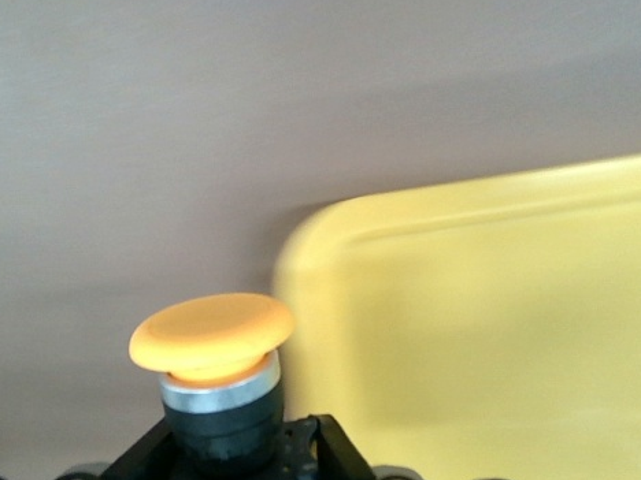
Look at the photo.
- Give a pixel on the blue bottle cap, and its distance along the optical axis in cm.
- This image doesn't seem to have a blue bottle cap in it.
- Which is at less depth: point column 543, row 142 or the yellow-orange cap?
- The yellow-orange cap.
